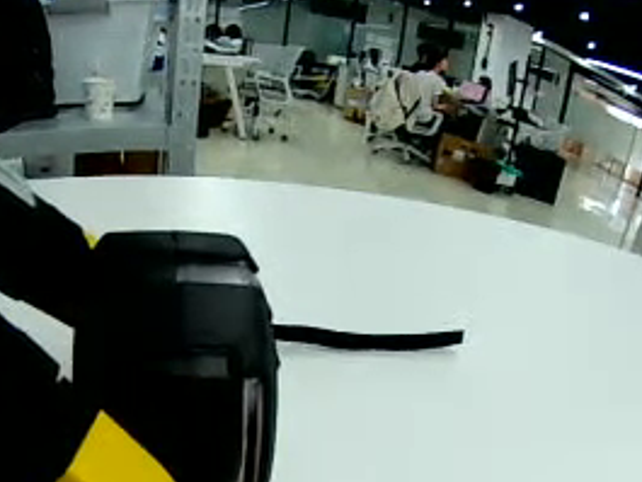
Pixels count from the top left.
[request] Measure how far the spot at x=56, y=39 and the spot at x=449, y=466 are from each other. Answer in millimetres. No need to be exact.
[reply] approximately 1067 mm
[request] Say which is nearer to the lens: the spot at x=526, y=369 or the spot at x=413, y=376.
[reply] the spot at x=413, y=376
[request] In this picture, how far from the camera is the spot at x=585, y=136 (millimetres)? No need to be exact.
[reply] approximately 5373 mm
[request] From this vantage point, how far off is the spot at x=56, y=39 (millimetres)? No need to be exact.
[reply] approximately 919 mm
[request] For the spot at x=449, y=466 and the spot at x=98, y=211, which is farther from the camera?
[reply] the spot at x=98, y=211
